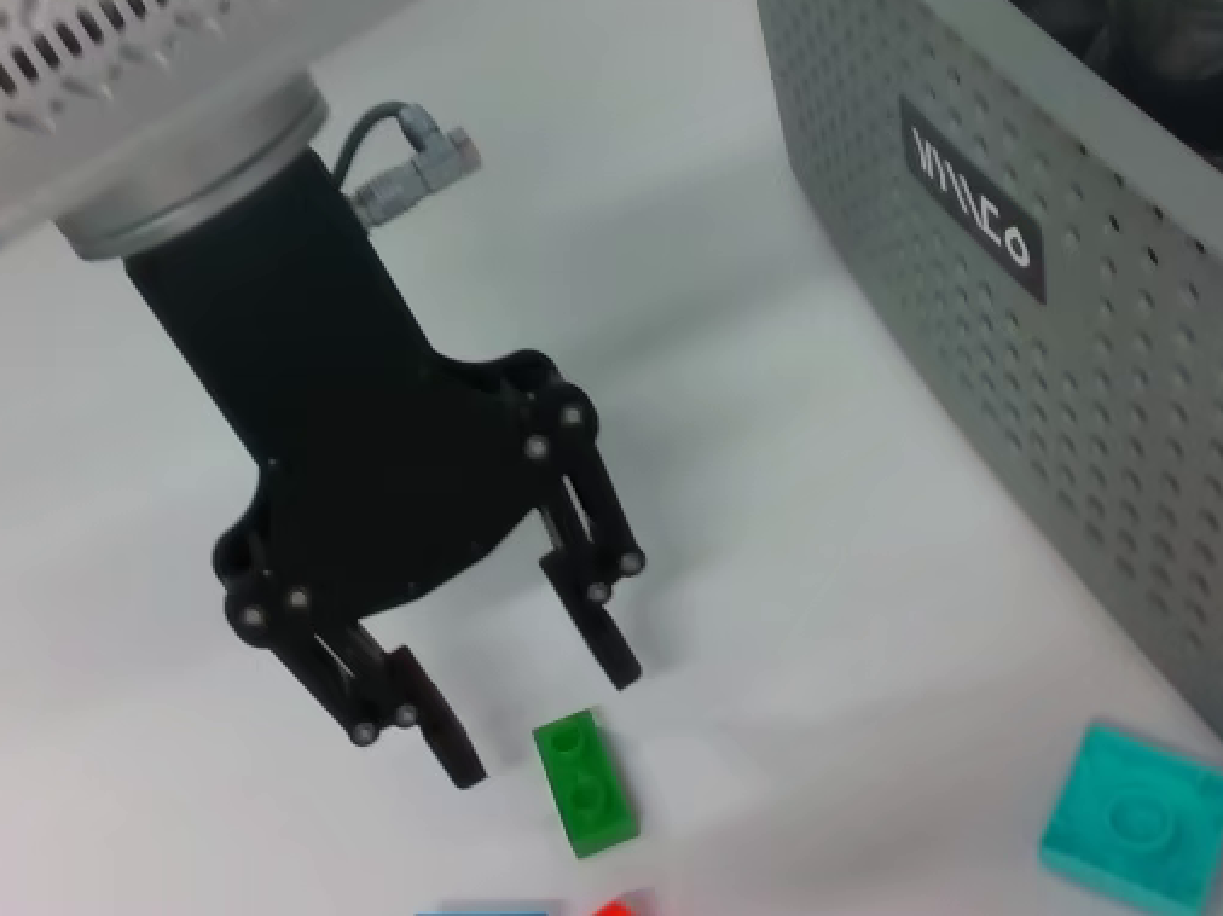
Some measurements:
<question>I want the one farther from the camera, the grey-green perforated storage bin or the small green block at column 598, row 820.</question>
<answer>small green block</answer>
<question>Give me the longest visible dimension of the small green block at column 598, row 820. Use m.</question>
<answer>0.032</answer>
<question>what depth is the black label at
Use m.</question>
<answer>0.297</answer>
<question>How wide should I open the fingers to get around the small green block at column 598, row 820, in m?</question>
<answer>0.015</answer>
